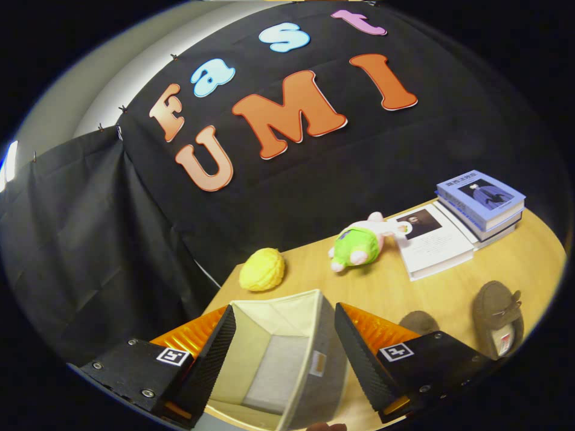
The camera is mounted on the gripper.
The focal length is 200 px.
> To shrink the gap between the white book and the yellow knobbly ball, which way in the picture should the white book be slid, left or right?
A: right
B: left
B: left
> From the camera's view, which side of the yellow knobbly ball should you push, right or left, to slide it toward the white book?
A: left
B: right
A: left
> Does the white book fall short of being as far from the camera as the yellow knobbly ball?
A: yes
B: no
A: yes
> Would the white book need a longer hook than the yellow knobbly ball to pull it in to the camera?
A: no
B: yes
A: no
